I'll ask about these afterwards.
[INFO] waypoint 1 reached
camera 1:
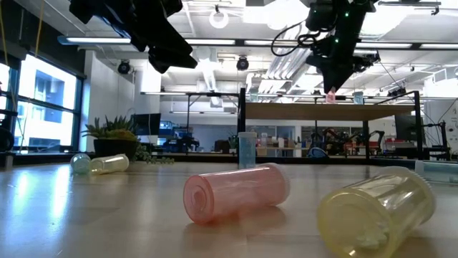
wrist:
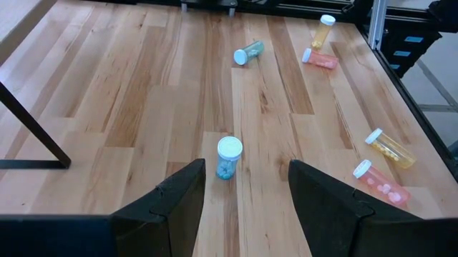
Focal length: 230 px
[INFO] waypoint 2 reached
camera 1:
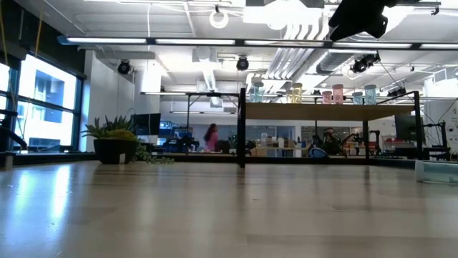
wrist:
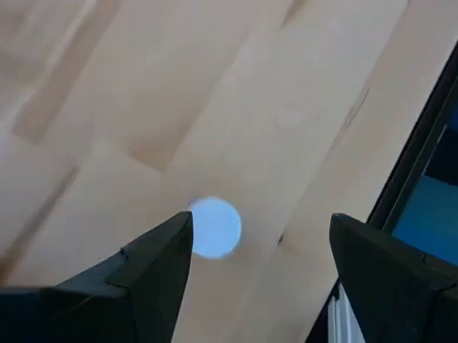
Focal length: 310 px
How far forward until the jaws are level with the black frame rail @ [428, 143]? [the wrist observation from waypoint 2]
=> 5.0 in
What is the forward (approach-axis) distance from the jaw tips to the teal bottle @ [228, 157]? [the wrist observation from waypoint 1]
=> 4.6 in
